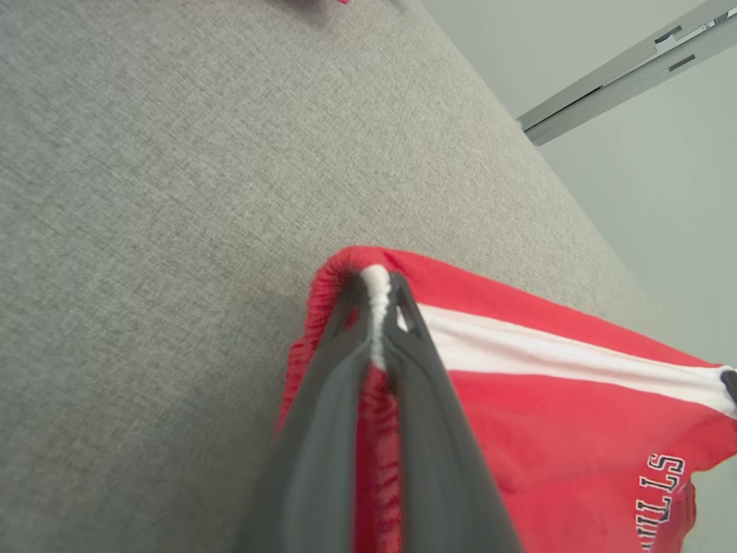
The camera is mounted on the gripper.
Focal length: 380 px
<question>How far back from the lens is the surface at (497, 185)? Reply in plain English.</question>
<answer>The range from the camera to the surface at (497, 185) is 26.0 centimeters.</answer>
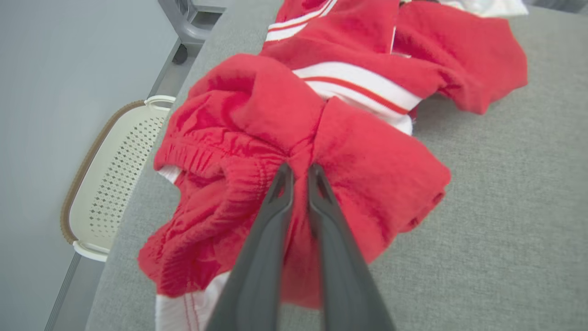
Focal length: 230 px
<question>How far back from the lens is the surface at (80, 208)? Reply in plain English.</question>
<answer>The range from the camera to the surface at (80, 208) is 40.3 centimeters.</answer>
